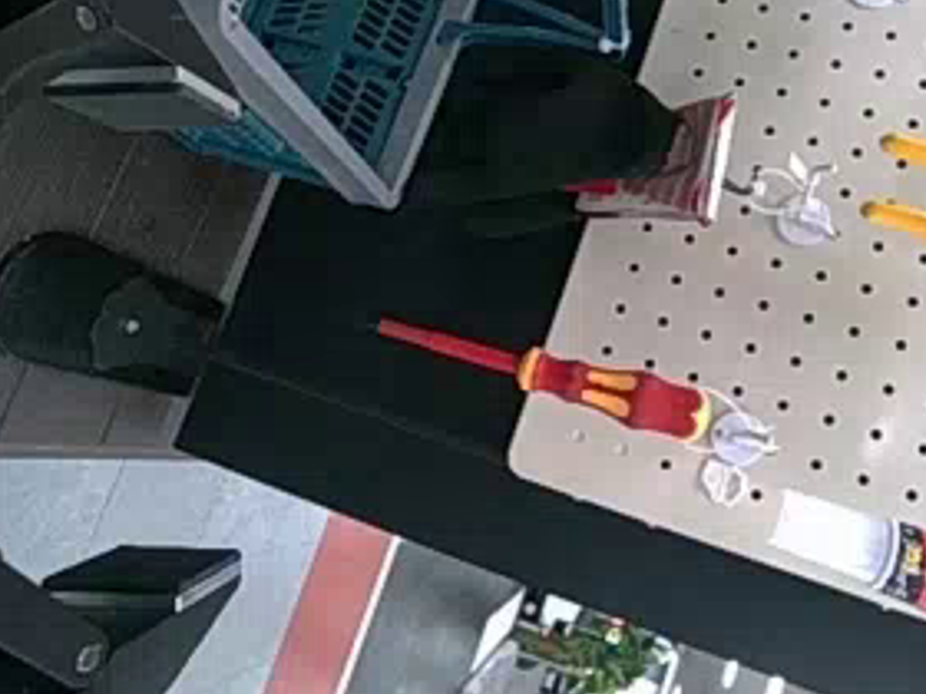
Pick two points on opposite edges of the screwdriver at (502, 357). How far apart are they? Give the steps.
Actual span ≈ 18.5 cm
Endpoints: (383, 320), (705, 421)
Span in pixels = √((705 - 383)² + (421 - 320)²) = 337 px
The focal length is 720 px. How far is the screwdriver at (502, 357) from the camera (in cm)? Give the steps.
Distance = focal length · actual span / span in pixels = 720 · 18.5 / 337 = 39.5 cm
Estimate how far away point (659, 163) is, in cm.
41.4
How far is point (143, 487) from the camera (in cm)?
163.5
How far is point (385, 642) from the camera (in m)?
3.23
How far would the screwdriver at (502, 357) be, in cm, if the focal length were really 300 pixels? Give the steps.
Distance = focal length · actual span / span in pixels = 300 · 18.5 / 337 = 16.5 cm
